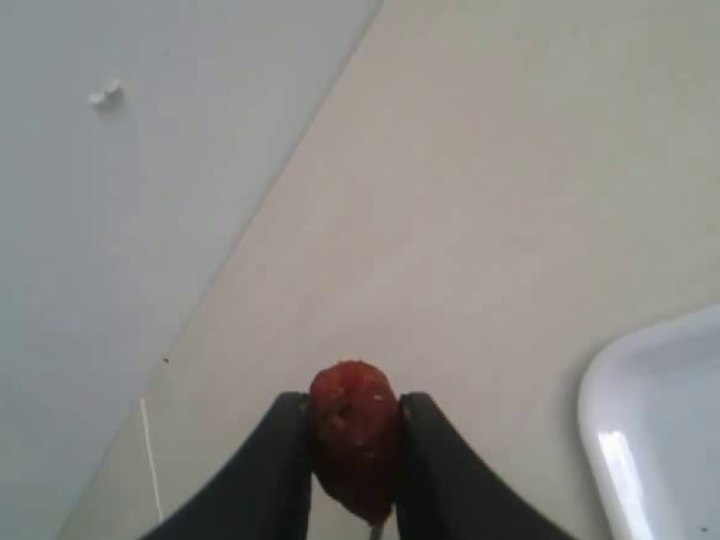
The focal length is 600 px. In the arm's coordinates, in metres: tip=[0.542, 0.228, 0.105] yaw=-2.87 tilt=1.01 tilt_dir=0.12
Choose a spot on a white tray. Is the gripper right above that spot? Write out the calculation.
White tray: at (663, 391)
Going straight down, the gripper lands at: (682, 334)
Error right in the image ≈ -0.005 m
Error up in the image ≈ -0.020 m
Image right, in the arm's axes = (cos(yaw), sin(yaw)) = (cos(-2.87), sin(-2.87)) = (-0.963, -0.268)
Image up, in the arm's axes = (-sin(yaw), cos(yaw)) = (0.268, -0.963)
Move = error right × image right + error up × image up = -0.005 × (-0.963, -0.268) + (-0.020) × (0.268, -0.963) = (-0.001, 0.021) m
Target = tip + move = (0.542, 0.228) + (-0.001, 0.021) = (0.541, 0.249) m
Length of the move = √((-0.001)² + 0.021²) = 0.021 m
Lined up (within 0.02 m)? 0.021 ≥ 0.02, so no
